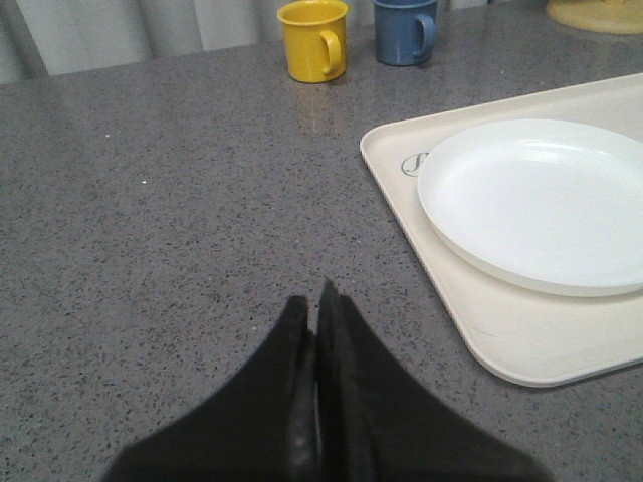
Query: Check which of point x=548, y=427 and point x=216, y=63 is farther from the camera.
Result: point x=216, y=63
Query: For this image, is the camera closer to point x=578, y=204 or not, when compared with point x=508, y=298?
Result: no
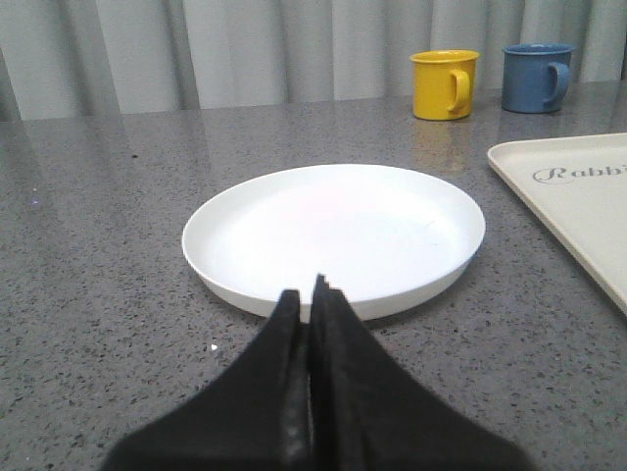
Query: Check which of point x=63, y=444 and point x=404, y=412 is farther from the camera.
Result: point x=63, y=444
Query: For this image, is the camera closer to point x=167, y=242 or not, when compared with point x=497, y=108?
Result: yes
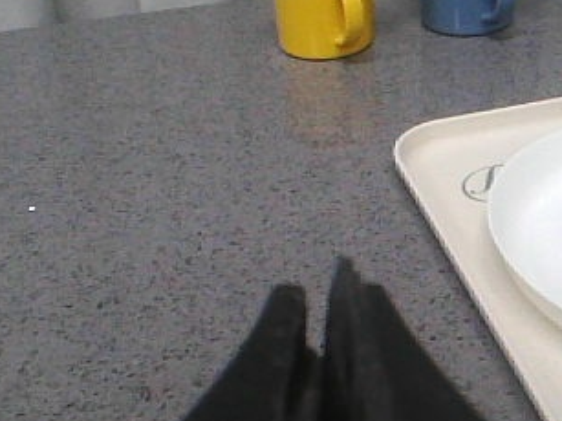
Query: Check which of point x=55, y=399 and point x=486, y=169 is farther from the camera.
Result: point x=486, y=169
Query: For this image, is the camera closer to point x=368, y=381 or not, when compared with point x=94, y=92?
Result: yes
